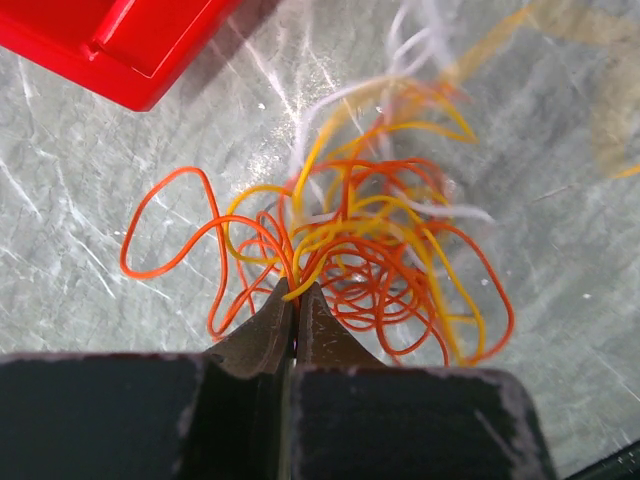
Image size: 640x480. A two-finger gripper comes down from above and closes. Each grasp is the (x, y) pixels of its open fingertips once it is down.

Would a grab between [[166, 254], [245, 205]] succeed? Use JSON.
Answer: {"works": false, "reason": "slips"}

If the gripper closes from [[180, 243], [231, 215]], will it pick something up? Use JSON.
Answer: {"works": false, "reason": "slips"}

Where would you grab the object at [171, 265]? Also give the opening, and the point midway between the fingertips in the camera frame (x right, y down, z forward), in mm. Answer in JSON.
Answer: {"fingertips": [[168, 188], [237, 271]], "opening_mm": 51, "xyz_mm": [-55, -6, 187]}

